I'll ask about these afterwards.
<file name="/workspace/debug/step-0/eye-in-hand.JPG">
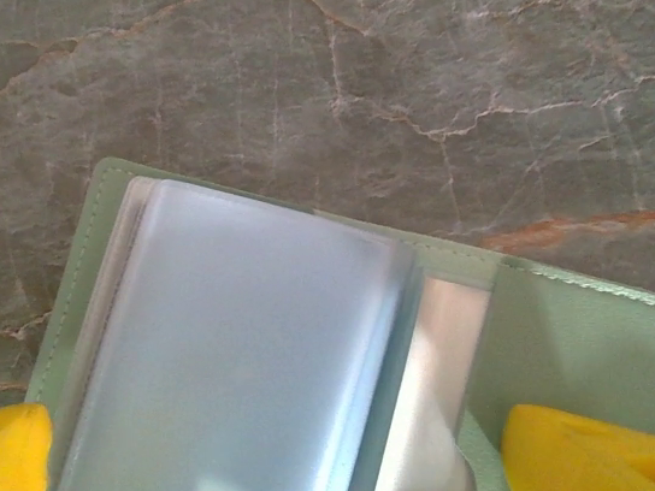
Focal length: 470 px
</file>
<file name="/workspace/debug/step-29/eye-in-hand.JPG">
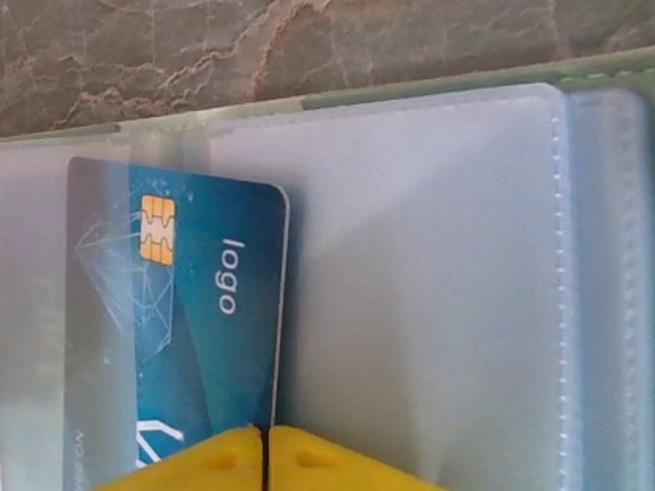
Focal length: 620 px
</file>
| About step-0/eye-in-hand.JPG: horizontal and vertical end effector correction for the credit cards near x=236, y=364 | 1 centimetre to the left, 1 centimetre up |
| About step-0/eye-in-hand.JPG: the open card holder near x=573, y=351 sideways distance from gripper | 6 centimetres to the right |
